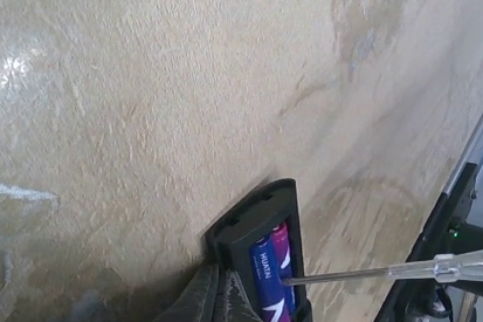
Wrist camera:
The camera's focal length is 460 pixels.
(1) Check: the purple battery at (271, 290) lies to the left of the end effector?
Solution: no
